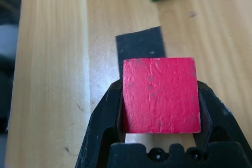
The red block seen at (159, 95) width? ~1.7 in
